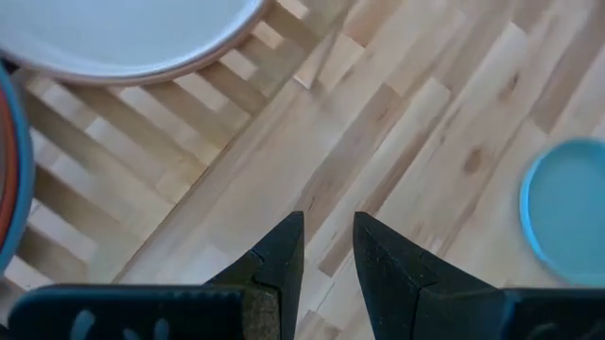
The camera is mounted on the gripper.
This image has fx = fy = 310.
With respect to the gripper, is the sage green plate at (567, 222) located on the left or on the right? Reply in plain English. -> To center on the sage green plate at (567, 222), the arm must translate right.
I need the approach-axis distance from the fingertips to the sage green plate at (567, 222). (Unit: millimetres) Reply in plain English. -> Along the gripper's pointing direction, the sage green plate at (567, 222) lies ahead of the fingertips by 255 mm.
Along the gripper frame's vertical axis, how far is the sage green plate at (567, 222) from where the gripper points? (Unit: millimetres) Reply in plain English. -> The up/down offset of the sage green plate at (567, 222) from the tool axis, in the gripper's frame, is 141 mm down.
